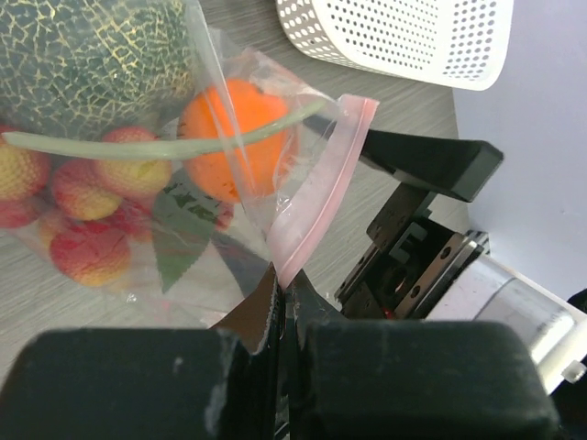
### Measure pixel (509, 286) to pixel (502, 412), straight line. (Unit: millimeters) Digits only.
124

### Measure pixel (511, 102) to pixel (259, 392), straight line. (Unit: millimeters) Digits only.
658

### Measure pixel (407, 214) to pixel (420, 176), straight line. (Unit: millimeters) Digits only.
40

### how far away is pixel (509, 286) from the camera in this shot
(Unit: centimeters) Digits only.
13.5

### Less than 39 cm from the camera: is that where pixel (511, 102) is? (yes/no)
no

